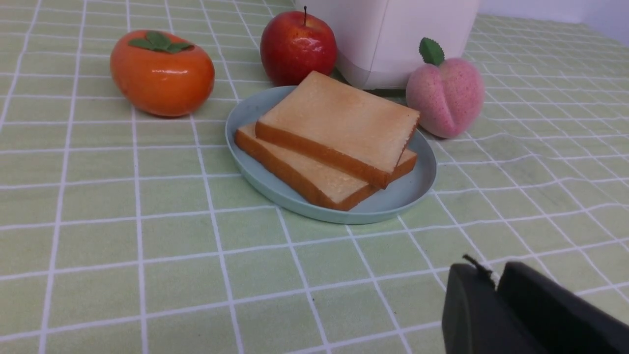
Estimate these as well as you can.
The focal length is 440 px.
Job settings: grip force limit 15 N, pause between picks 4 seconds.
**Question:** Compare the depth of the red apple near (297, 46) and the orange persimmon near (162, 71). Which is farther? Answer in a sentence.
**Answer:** Between the red apple near (297, 46) and the orange persimmon near (162, 71), the greater distance from the camera belongs to the red apple.

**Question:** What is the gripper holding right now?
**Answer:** Nothing that can be seen

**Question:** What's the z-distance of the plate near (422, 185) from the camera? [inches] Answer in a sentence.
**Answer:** The distance from the camera to the plate near (422, 185) is 14.7 inches.

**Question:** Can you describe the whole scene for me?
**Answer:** A plate with two slices of bread sits on a table covered by a pale checked cloth. Around it are an orange persimmon, a red apple and a pink peach-like fruit, with a white object behind them. Part of a dark gripper shows at the lower right.

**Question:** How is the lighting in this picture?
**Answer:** The lighting is soft and fairly even, and the objects are easy to make out.

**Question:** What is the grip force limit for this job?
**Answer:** The grip force limit is 15 N.

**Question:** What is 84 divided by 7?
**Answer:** 12

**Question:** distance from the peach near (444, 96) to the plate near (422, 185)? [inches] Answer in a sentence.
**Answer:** The peach near (444, 96) and the plate near (422, 185) sit about 4.0 inches from each other.

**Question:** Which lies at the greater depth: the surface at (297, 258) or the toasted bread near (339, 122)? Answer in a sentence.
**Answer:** From the camera's viewpoint, the farther of the surface at (297, 258) and the toasted bread near (339, 122) is the toasted bread near (339, 122).

